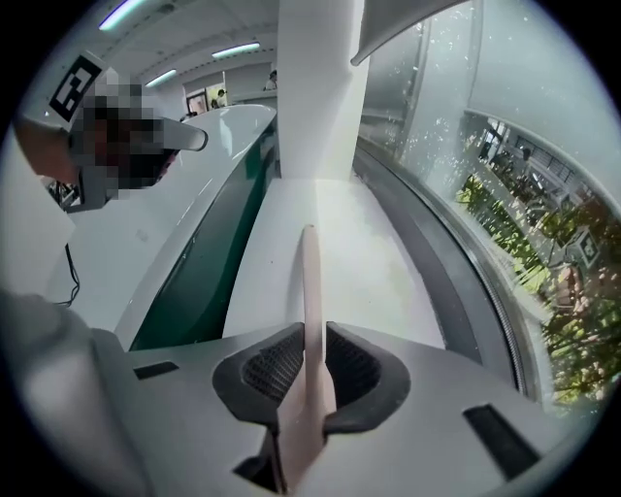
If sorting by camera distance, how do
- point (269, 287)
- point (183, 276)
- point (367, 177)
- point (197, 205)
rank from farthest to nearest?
1. point (367, 177)
2. point (269, 287)
3. point (197, 205)
4. point (183, 276)

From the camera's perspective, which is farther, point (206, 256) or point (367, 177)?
point (367, 177)

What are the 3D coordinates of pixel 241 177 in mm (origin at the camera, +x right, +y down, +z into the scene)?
(-124, -125, 218)

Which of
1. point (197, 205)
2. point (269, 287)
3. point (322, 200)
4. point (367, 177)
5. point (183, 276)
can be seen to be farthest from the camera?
point (367, 177)

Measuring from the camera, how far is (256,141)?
0.934ft

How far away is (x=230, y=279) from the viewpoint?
0.193m

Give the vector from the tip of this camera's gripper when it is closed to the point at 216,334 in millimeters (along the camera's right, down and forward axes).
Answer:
(-111, 48, 39)

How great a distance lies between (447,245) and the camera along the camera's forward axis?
0.200 metres

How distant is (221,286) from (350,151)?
0.446 meters

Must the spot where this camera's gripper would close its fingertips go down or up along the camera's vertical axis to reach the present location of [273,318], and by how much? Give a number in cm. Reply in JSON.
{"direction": "down", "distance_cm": 2.8}

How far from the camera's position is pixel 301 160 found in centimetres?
38.2

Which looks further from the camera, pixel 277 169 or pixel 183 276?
pixel 277 169

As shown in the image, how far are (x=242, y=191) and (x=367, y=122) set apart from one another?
94.8 cm

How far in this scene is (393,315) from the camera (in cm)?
17.3

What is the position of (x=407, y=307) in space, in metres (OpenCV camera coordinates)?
(0.131, 0.079, 0.181)

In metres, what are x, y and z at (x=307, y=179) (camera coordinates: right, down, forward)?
(-0.022, -0.220, 0.422)

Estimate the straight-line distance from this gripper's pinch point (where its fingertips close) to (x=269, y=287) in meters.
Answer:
0.099

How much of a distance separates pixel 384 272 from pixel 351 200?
0.211m

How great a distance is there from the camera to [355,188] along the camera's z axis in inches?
15.83

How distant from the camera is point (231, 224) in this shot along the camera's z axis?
0.645ft

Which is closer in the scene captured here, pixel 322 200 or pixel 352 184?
pixel 322 200

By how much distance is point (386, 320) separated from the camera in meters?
0.168

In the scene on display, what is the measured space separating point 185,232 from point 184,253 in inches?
0.86

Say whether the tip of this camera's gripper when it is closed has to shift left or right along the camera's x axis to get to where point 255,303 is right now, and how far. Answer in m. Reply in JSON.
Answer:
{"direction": "left", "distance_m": 0.068}

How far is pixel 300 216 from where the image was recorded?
294mm

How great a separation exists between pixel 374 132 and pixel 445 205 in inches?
25.91

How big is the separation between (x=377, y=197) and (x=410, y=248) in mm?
179
